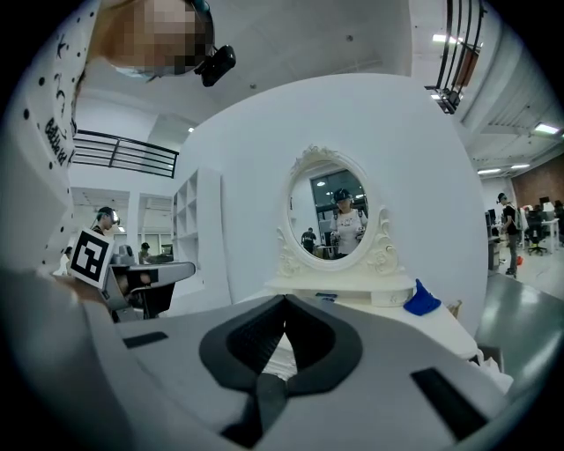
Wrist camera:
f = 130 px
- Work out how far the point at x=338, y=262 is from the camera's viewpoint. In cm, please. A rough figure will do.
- Around 65 cm.
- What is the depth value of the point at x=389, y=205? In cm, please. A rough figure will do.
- Around 52 cm.
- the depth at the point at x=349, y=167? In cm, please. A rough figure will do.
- Around 61 cm.
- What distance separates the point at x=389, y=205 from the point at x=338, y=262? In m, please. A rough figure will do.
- Around 0.37 m.
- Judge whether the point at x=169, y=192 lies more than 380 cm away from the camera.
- No.
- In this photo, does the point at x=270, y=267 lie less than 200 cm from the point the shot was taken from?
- Yes.
